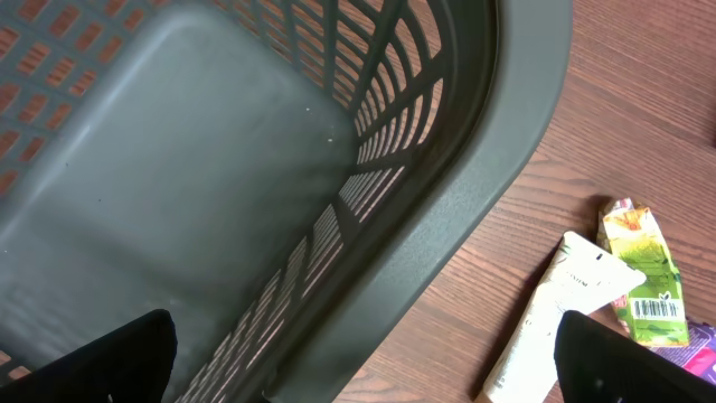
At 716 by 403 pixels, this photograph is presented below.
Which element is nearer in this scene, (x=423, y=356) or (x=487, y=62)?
(x=487, y=62)

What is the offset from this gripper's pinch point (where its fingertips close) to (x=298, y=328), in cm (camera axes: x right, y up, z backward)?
(-1.5, 0.0, -0.1)

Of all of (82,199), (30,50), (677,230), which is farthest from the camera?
(677,230)

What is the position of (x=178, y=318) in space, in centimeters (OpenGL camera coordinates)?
(-17.6, -11.2, -35.1)

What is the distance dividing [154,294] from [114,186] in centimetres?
11.1

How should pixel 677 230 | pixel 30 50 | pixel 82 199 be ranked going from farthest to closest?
pixel 677 230
pixel 82 199
pixel 30 50

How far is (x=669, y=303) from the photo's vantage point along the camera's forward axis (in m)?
0.32

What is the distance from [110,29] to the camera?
1.021ft

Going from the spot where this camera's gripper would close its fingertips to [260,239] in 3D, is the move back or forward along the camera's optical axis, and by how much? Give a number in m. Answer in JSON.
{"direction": "forward", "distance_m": 0.258}

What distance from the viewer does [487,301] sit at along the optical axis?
380 millimetres

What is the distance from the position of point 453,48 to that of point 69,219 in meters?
0.39

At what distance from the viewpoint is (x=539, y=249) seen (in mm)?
381

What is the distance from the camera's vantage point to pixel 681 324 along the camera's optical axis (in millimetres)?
320

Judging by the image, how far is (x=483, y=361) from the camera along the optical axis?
38.2cm

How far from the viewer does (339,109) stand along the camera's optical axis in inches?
13.45

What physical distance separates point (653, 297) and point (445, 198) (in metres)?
0.36

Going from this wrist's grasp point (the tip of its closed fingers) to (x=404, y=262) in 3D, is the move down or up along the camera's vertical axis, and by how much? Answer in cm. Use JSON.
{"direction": "up", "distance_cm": 1.9}

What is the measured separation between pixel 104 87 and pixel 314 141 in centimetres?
20.1

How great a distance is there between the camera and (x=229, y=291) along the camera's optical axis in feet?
1.16

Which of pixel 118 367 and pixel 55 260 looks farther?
pixel 55 260

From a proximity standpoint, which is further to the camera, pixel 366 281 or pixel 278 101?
pixel 278 101

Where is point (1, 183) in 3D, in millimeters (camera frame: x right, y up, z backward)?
(-314, 18, -316)

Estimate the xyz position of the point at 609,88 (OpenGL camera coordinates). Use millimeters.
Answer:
(263, 120, -380)

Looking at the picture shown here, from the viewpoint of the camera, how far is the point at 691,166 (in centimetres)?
38.4

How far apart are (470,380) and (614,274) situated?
17.8cm

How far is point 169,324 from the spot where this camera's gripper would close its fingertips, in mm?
50

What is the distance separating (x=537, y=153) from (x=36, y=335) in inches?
20.83
